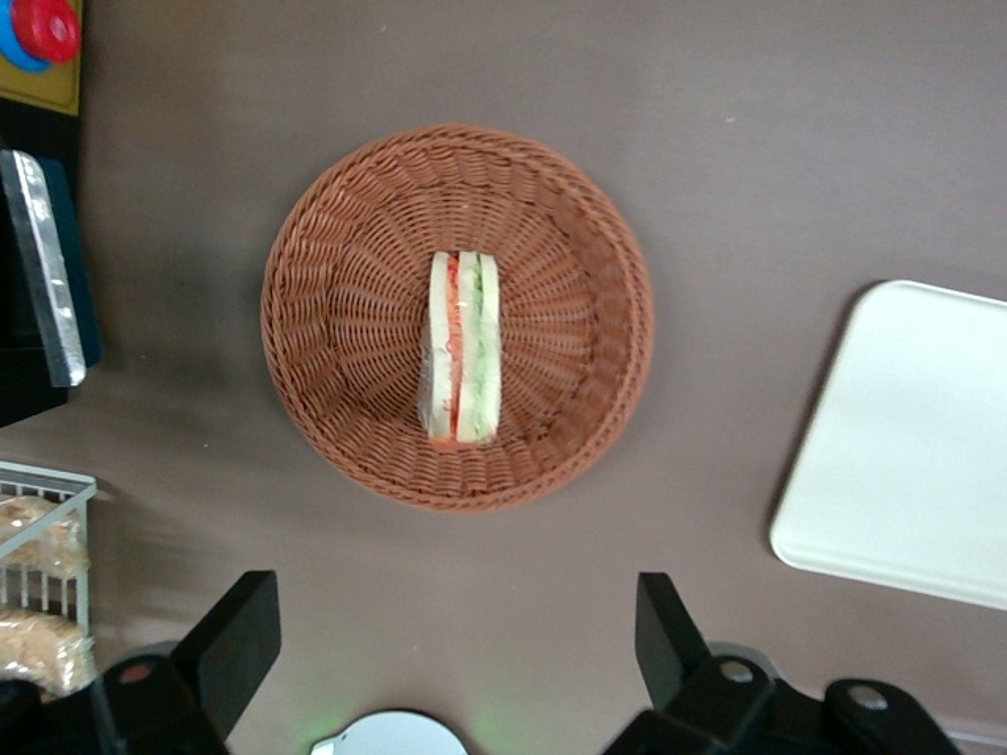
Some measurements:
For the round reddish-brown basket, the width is 29.4cm.
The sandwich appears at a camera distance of 42.9cm.
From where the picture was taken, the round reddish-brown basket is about 48.3cm away.
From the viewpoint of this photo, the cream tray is 52.2cm away.
